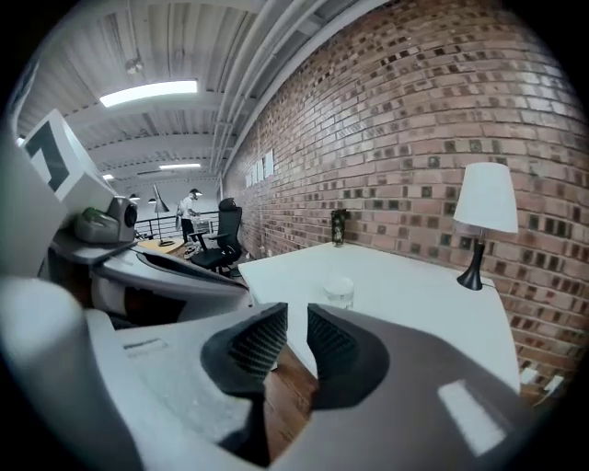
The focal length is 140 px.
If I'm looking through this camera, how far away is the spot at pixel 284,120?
Roughly 45.5 inches.
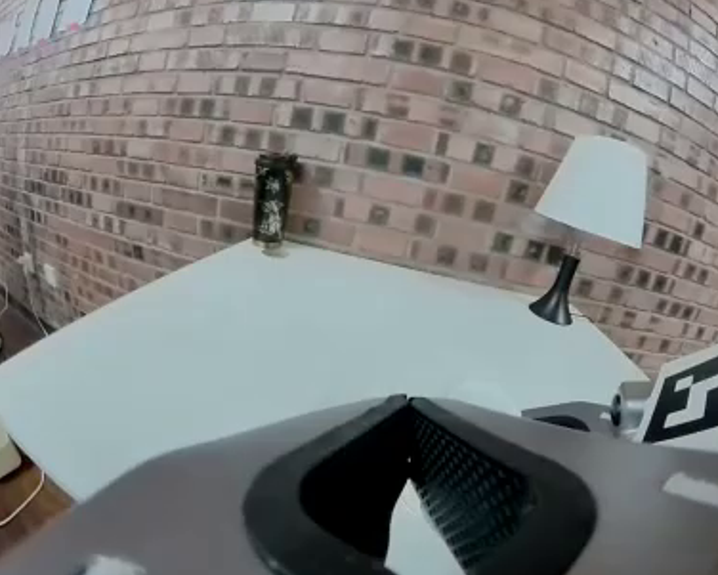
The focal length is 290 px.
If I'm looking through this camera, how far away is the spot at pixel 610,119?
Roughly 17.3 inches.
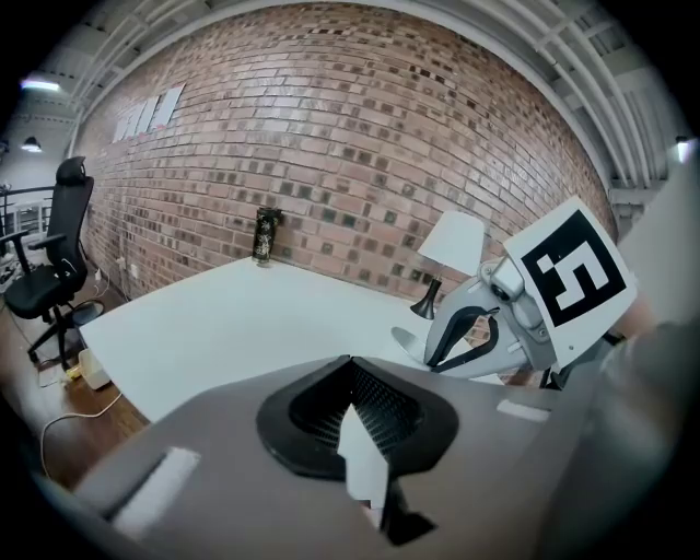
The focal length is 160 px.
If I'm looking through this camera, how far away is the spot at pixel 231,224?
Roughly 23.6 inches.
